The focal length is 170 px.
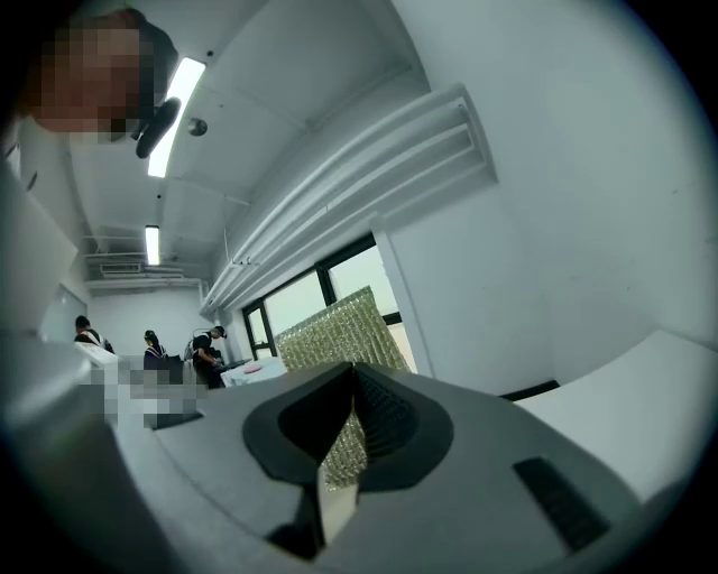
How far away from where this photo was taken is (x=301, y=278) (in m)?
2.29

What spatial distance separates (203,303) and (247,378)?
2626mm

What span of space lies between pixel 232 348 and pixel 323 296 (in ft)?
9.67

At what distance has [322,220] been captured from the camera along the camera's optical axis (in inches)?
61.99

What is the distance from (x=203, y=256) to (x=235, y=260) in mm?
2676

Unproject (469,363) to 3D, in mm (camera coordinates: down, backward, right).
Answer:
(596, -1035, 820)

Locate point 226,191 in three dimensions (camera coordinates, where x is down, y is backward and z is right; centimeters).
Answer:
(-137.3, -199.3, -196.8)

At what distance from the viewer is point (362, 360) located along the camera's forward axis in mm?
119

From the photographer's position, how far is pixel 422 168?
1139 millimetres

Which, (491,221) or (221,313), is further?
(221,313)

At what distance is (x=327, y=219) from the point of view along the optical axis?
5.183 feet

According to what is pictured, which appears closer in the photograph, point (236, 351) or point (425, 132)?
point (425, 132)

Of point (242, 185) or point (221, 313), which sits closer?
point (242, 185)

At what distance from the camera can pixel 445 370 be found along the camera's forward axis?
3.694ft

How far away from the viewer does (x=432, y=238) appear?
1.16m

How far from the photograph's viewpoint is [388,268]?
1.33 meters

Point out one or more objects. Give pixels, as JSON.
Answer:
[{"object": "mesh", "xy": [337, 331]}]

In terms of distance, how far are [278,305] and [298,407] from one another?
9.519 feet
